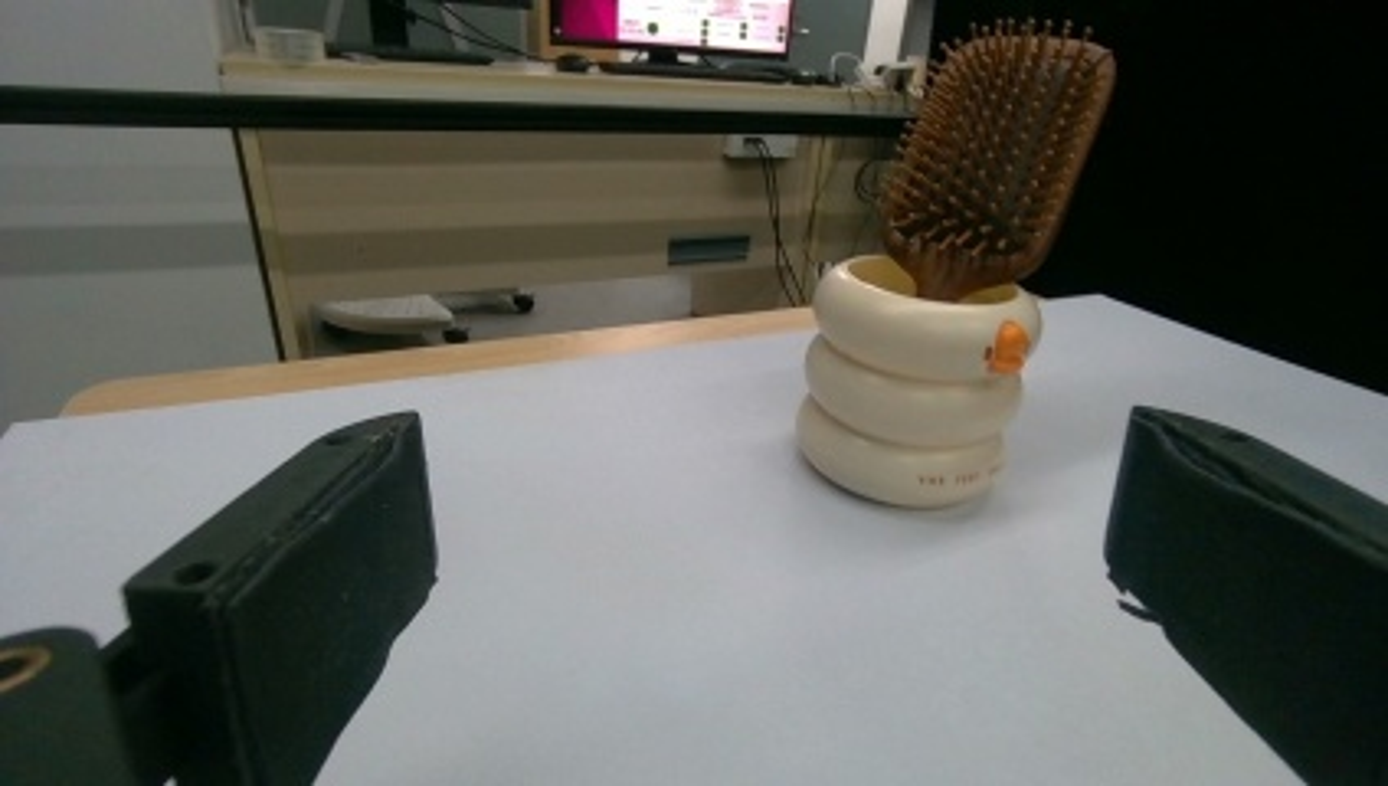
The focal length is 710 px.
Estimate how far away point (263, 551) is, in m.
0.06
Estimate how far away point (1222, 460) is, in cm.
7.5
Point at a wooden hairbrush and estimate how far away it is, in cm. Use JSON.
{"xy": [1000, 135], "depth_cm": 31.8}
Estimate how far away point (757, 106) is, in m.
1.41
